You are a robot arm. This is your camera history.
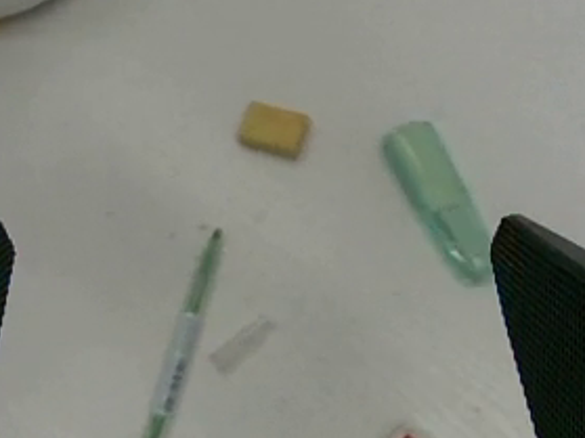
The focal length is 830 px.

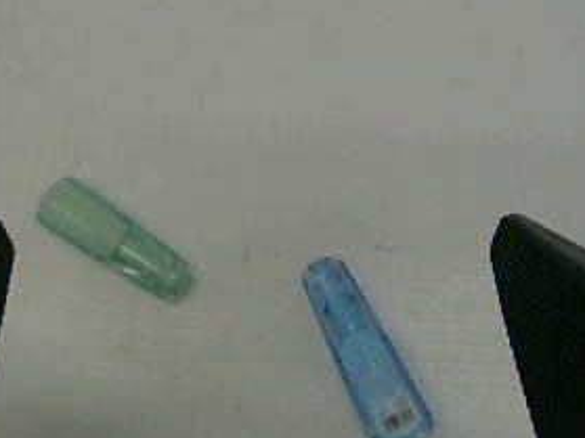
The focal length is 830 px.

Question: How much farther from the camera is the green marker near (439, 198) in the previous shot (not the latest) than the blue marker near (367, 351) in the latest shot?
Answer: 0.054 meters

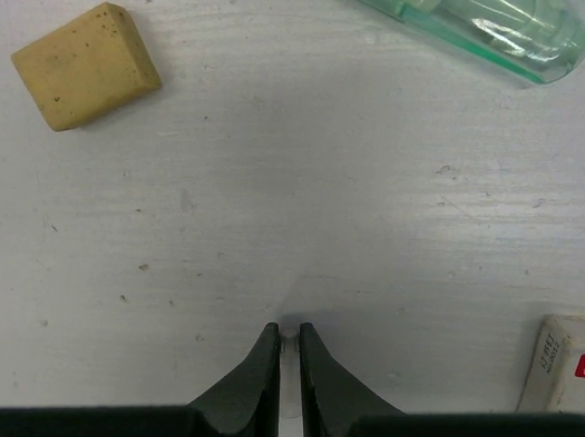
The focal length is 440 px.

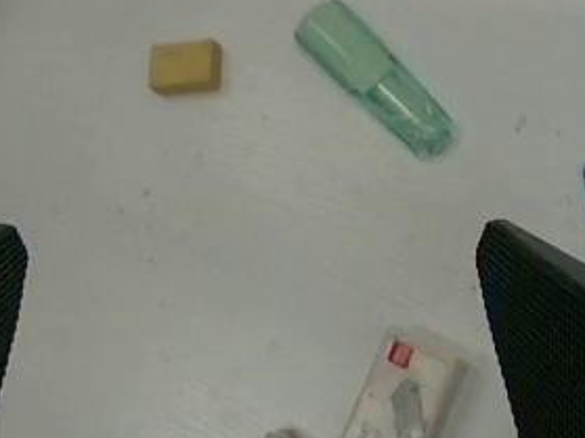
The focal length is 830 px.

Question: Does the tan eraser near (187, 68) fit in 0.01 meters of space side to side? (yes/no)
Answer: No

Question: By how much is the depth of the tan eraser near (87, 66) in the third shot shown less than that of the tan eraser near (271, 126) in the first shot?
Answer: 0.309 meters

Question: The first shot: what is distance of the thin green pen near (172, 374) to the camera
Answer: 0.387 meters

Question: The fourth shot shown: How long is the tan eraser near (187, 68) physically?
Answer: 0.036 meters

